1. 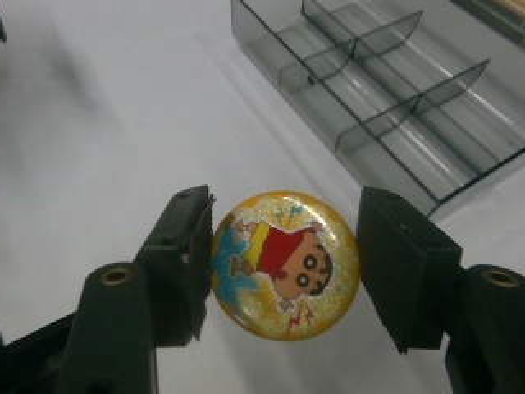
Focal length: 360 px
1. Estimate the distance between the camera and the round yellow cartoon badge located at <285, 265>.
It's roughly 0.084 metres from the lens.
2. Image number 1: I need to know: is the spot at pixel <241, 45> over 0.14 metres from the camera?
yes
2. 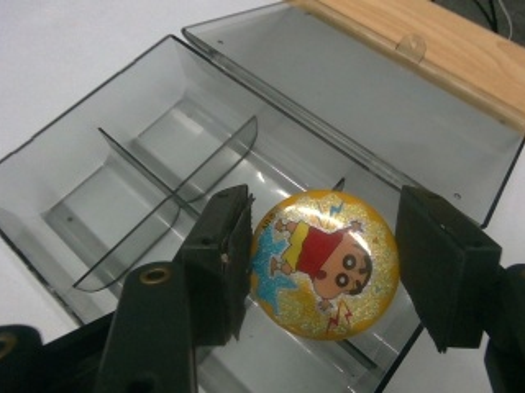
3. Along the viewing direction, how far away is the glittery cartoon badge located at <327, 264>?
0.082 metres.
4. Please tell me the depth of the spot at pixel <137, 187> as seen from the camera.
0.206 metres, roughly.
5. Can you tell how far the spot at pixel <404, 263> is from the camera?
It's roughly 0.087 metres from the lens.
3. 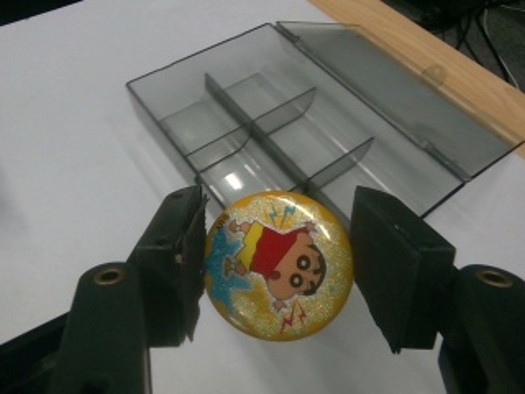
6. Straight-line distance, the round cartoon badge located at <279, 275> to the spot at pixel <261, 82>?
Around 0.241 metres.
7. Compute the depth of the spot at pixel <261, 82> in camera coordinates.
Around 0.296 metres.
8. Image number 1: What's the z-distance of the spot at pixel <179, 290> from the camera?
Roughly 0.071 metres from the viewpoint.
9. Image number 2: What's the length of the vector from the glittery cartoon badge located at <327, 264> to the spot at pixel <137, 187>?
The distance is about 0.151 metres.
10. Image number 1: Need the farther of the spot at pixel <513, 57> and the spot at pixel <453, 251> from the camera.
The spot at pixel <513, 57> is the more distant one.
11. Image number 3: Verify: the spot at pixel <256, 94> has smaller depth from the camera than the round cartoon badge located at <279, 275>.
no
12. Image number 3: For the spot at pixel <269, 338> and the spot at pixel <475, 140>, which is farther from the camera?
The farther one is the spot at pixel <475, 140>.
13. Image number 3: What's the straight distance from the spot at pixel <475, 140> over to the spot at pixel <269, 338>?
Best guess: 0.274 metres.
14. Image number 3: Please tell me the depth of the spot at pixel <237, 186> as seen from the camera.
The spot at pixel <237, 186> sits about 0.245 metres away.
